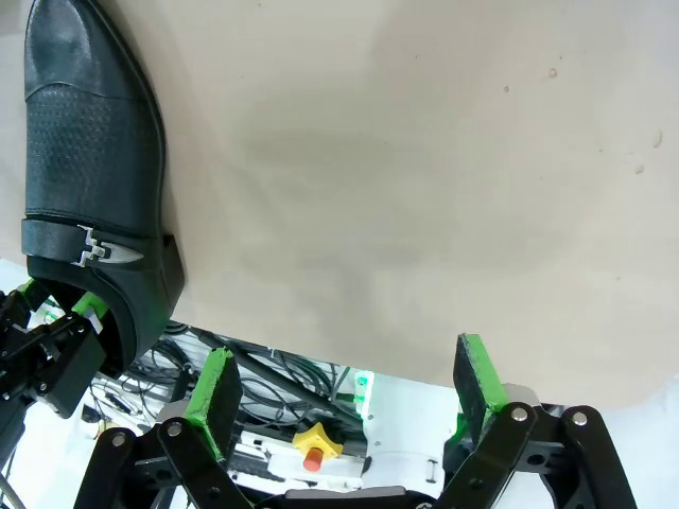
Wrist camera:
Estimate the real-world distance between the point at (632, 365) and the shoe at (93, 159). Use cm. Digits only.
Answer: 46.8
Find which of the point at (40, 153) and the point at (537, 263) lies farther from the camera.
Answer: point at (537, 263)
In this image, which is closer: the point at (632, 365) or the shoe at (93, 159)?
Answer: shoe at (93, 159)
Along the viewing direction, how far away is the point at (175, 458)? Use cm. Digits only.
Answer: 7.9
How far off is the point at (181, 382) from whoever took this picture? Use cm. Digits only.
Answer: 66.5
